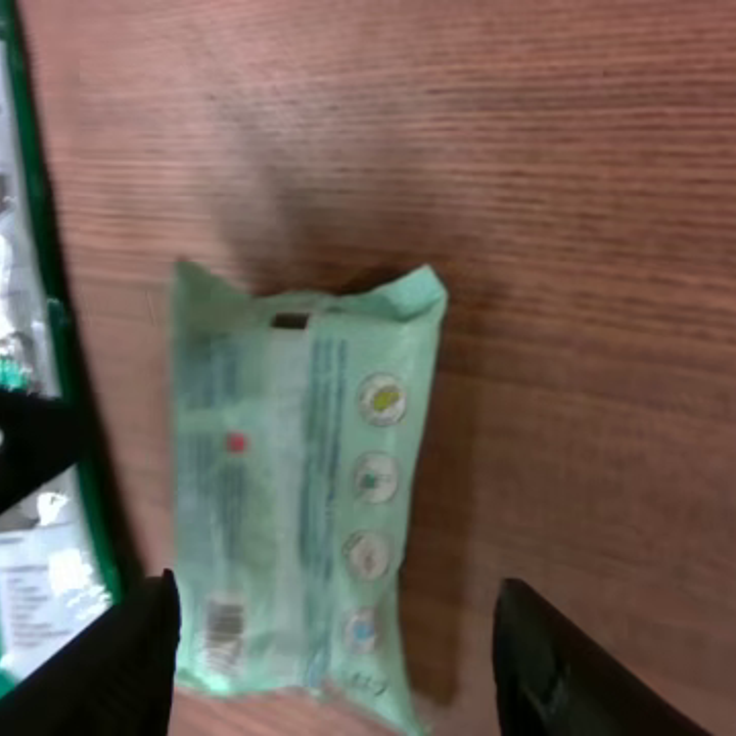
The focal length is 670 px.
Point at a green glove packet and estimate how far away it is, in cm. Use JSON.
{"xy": [303, 366], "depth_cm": 16.3}
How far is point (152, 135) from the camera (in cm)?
22.0
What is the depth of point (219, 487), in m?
0.178
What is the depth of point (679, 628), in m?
0.157
